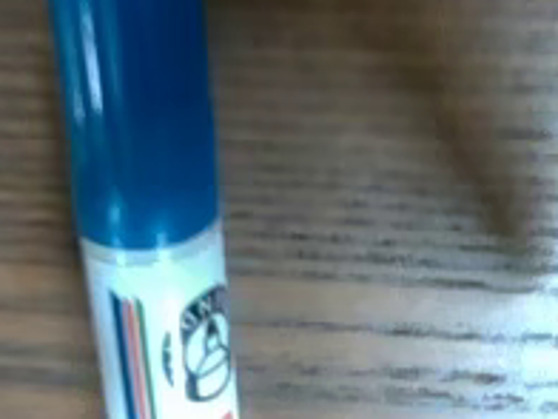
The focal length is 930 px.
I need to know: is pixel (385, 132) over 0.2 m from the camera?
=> No.
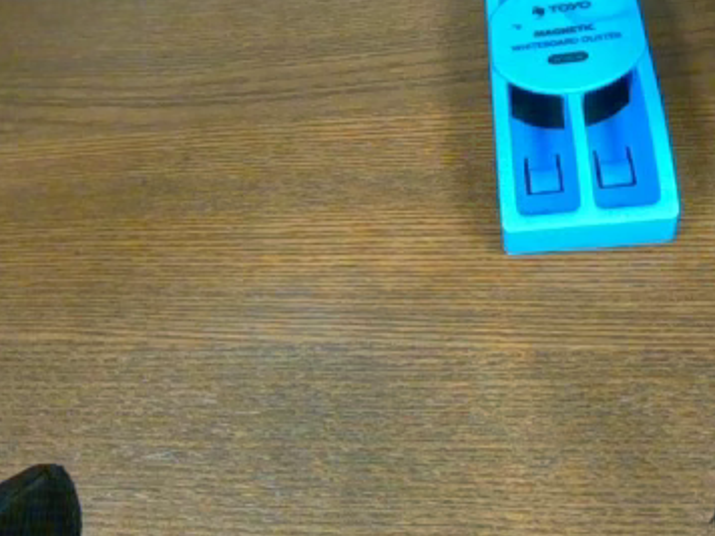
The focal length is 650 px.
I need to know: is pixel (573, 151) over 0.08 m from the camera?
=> Yes.
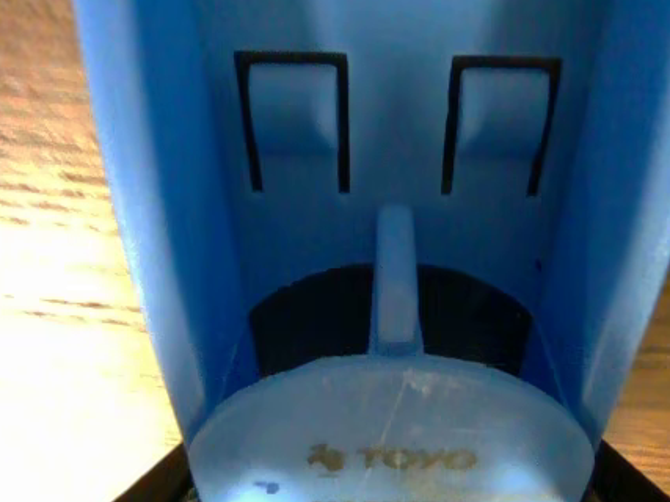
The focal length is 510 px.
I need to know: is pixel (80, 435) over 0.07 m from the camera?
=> Yes.
